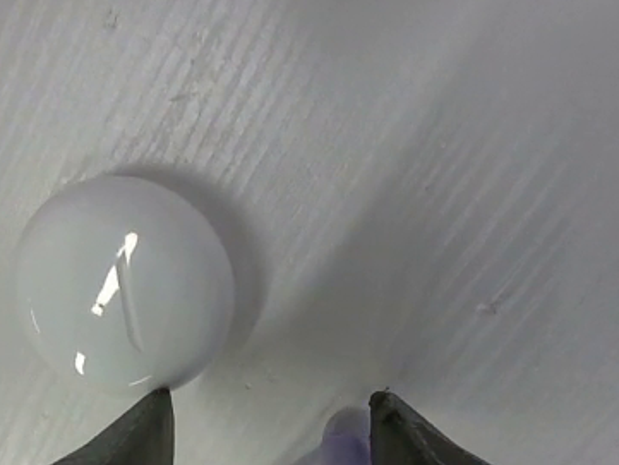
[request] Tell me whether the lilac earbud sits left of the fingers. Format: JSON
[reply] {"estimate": false}
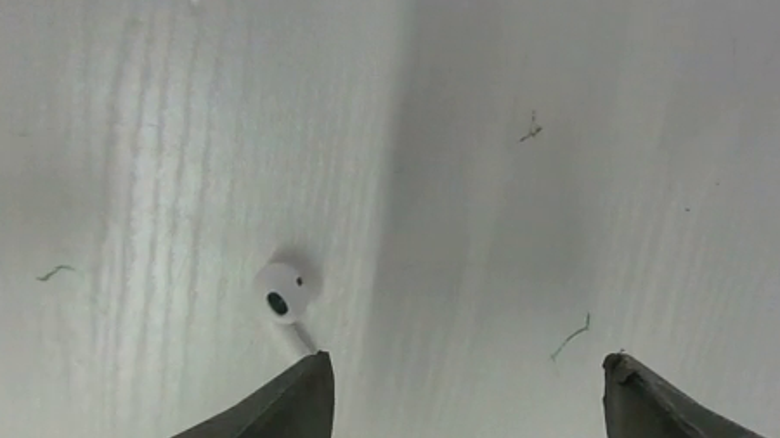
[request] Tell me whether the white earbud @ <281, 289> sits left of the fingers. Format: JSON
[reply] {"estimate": true}
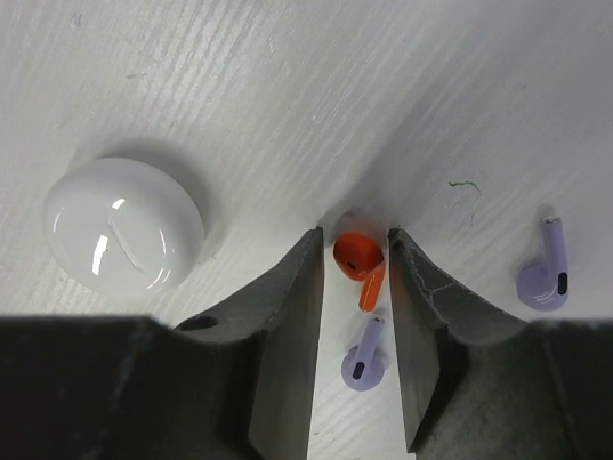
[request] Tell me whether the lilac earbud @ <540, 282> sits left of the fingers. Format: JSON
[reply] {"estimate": false}
